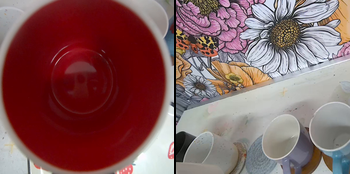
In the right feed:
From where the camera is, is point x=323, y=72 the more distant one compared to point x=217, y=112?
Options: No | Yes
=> No
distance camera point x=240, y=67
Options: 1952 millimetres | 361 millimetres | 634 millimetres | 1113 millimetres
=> 634 millimetres
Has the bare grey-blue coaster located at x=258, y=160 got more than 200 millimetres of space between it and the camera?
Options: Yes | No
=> Yes
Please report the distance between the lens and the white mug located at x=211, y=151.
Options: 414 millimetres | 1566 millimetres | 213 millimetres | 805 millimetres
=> 414 millimetres
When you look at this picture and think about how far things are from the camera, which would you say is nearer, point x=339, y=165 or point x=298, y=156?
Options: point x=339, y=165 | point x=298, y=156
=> point x=339, y=165
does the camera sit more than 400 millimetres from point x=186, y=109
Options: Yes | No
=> Yes
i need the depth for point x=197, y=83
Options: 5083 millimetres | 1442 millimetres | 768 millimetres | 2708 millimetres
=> 768 millimetres
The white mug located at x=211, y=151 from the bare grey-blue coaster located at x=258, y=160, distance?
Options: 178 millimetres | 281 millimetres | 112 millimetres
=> 112 millimetres
